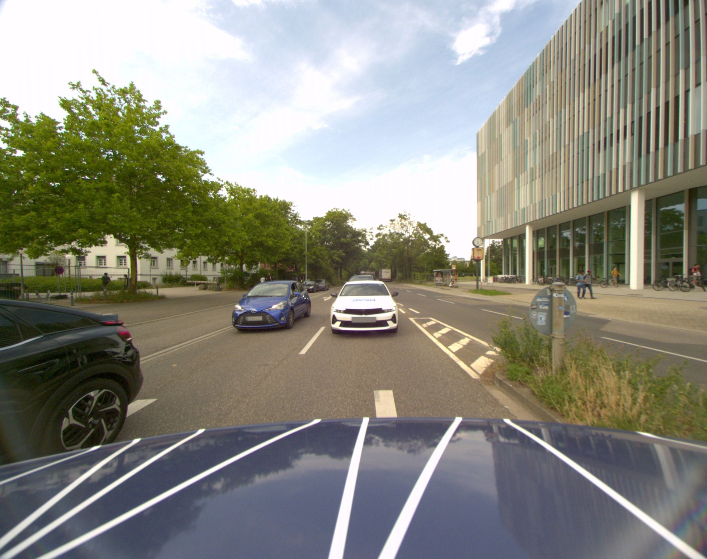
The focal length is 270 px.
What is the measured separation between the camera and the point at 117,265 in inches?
1416

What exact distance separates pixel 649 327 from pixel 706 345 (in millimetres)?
2503

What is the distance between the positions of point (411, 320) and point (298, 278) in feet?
130

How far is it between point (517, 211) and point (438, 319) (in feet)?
115

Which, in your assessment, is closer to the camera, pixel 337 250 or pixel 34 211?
pixel 34 211

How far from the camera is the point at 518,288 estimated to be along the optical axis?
2819cm

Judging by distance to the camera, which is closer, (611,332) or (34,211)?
(611,332)

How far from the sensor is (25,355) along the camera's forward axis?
7.30ft

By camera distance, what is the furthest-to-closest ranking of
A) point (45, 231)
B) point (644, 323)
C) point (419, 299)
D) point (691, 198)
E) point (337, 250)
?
point (337, 250) > point (691, 198) > point (419, 299) > point (45, 231) > point (644, 323)

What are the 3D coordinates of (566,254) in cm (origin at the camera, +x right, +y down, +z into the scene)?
(2763, -323, 3417)

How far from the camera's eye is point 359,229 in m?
54.2

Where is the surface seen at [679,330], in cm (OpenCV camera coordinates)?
(1009, 157, 798)

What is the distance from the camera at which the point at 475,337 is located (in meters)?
7.18

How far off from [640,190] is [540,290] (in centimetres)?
1045

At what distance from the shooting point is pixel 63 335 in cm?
253

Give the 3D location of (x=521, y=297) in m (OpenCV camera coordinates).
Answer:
(12.30, 1.30, 19.41)

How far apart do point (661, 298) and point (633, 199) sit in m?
10.3

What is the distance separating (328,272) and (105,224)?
3215 centimetres

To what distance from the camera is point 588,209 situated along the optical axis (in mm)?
27279

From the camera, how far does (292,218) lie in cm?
4643

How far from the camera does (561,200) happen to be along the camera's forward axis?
1127 inches

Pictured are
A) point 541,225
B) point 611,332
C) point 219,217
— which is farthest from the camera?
point 541,225

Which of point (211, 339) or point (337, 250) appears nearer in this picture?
point (211, 339)
